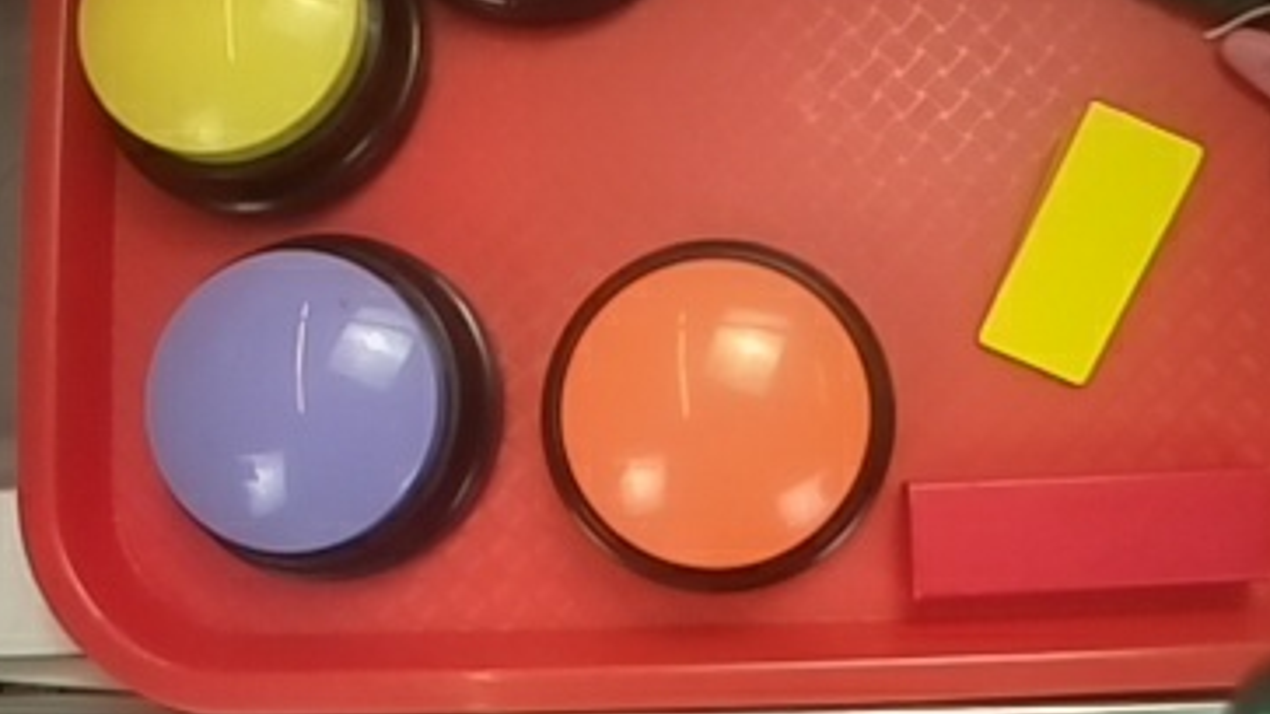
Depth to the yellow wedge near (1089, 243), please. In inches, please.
I'd estimate 11.2 in.

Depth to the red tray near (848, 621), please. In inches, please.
I'd estimate 11.4 in.

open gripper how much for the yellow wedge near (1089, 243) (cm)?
Best guess: 3.1 cm.

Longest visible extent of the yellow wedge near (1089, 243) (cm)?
It measures roughly 6.5 cm.

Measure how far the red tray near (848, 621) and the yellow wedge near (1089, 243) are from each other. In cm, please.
The distance is about 11.1 cm.

